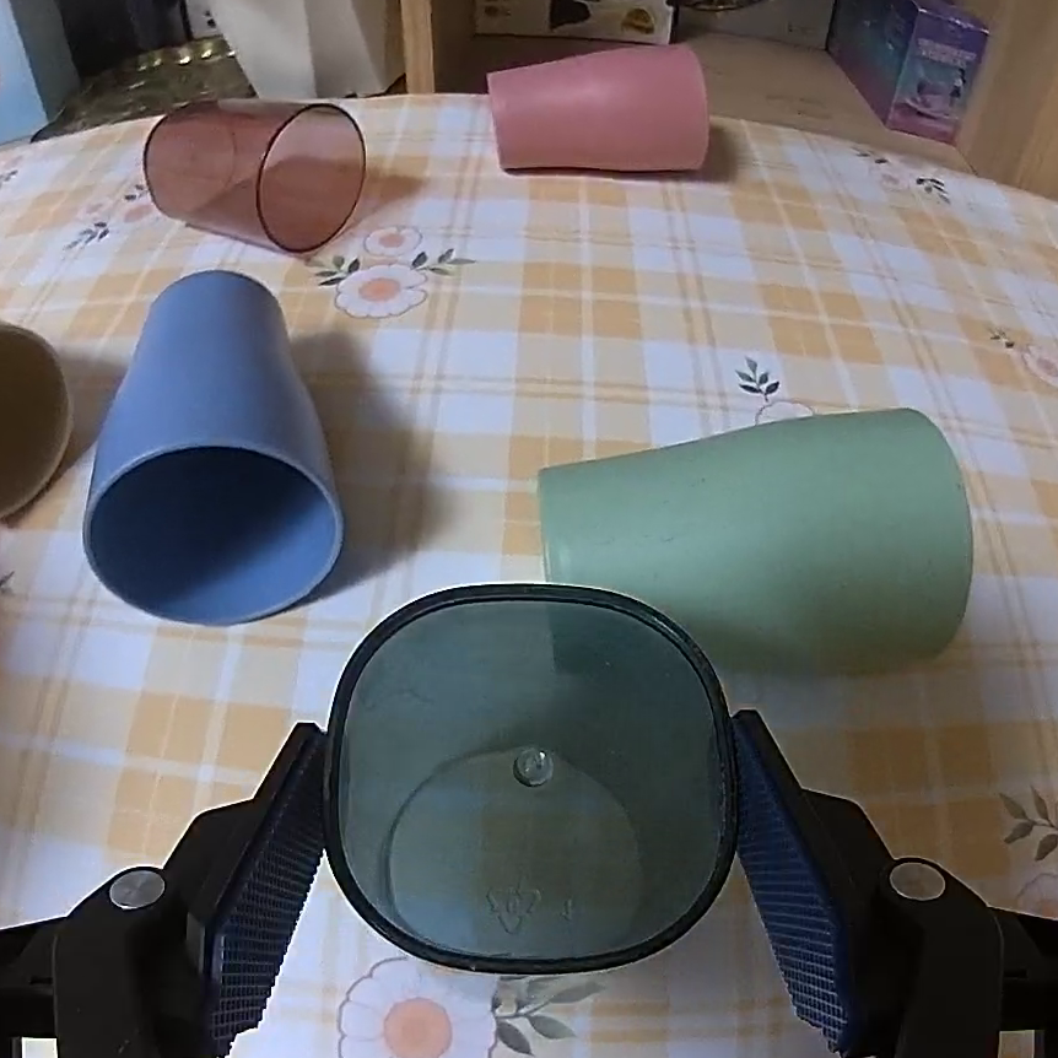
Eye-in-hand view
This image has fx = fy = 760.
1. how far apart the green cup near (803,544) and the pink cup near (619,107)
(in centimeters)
about 26.4 cm
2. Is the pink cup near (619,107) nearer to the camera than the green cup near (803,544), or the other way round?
the green cup
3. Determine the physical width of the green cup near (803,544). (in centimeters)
about 6.0 cm
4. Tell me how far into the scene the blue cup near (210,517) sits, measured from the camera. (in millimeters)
about 227 mm
